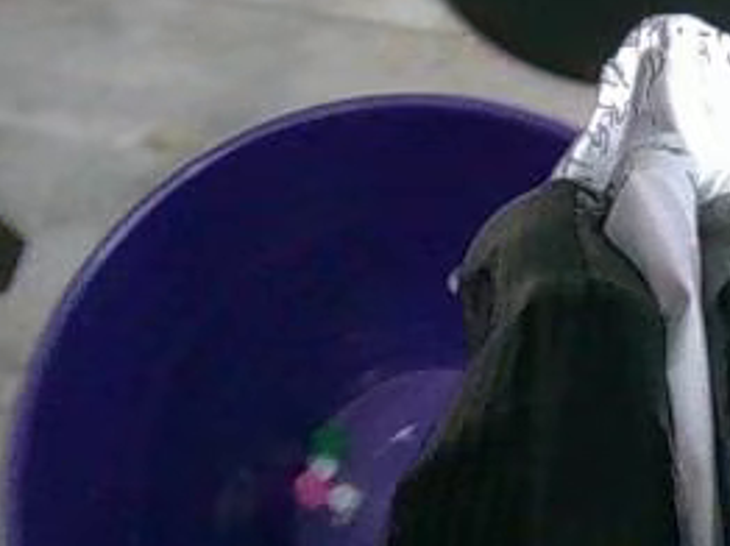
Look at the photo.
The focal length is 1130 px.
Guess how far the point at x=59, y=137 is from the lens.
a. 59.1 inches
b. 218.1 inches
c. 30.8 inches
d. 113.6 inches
c
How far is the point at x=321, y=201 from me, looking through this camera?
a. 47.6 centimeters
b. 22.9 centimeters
a
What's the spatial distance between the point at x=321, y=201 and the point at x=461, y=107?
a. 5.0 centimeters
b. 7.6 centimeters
b
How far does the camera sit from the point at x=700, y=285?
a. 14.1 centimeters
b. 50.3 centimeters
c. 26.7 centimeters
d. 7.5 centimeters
d
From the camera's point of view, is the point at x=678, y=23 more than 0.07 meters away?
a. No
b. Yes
b
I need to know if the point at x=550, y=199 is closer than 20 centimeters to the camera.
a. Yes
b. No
a
